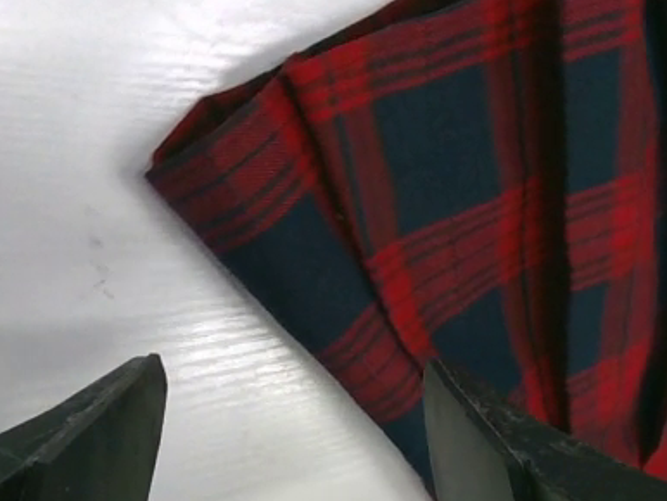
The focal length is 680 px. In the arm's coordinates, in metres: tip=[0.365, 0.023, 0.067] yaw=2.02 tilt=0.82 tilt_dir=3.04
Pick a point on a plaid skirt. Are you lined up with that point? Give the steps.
Plaid skirt: at (578, 182)
Where the gripper would land if lowered straight down: (199, 314)
Error right in the image ~ 0.114 m
Error up in the image ~ 0.037 m
Image right, in the arm's axes = (cos(yaw), sin(yaw)) = (cos(2.02), sin(2.02)) = (-0.434, 0.901)
Image up, in the arm's axes = (-sin(yaw), cos(yaw)) = (-0.901, -0.434)
Move = error right * image right + error up * image up = 0.114 * (-0.434, 0.901) + 0.037 * (-0.901, -0.434) = (-0.083, 0.087) m
Goal = tip + move = (0.365, 0.023) + (-0.083, 0.087) = (0.282, 0.110) m
Distance to move = sqrt((-0.083)**2 + 0.087**2) = 0.120 m
Lined up (within 0.02 m)? 0.120 >= 0.02, so no
